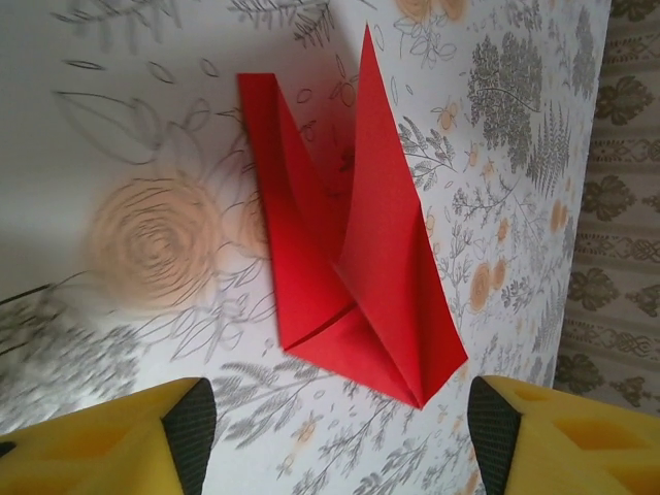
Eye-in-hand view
how much further back is point column 311, row 447 compared to point column 138, row 119
Answer: Approx. 0.077 m.
Point column 202, row 406: more than 0.04 m from the lens or not? Return a boolean.
Answer: True
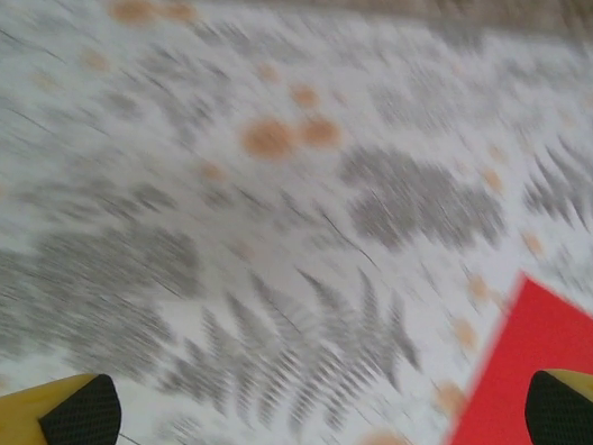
how much further back is point column 257, row 114 compared to point column 274, row 307
Answer: Approx. 0.073 m.
Point column 492, row 325: more than 0.2 m from the lens or not? Return a boolean.
Answer: True
